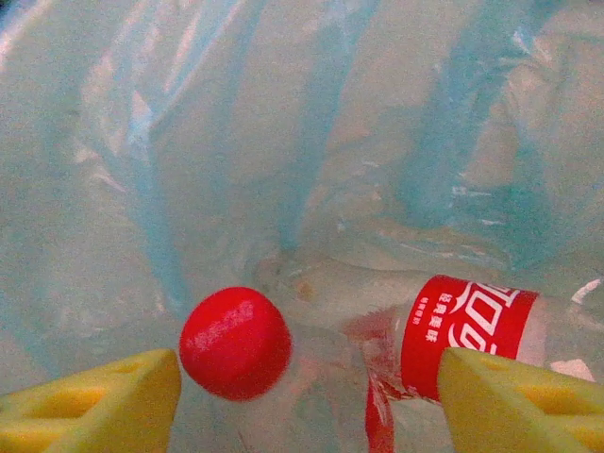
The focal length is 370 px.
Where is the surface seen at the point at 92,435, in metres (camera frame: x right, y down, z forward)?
(-0.033, 0.032, 0.057)

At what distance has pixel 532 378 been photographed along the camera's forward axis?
72 millimetres

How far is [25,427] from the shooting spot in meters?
0.058

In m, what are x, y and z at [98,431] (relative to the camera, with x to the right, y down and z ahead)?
(-0.033, 0.032, 0.059)

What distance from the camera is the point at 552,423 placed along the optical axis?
57 mm

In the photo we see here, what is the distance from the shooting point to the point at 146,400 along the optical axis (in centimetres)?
7.5

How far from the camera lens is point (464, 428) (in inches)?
3.17

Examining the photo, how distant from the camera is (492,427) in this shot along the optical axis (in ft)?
0.227

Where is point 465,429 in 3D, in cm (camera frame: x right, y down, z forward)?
(3.6, 4.4, 8.1)

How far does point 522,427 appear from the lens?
0.060 meters

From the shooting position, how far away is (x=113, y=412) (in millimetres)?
63

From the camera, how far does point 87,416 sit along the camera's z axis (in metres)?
0.060
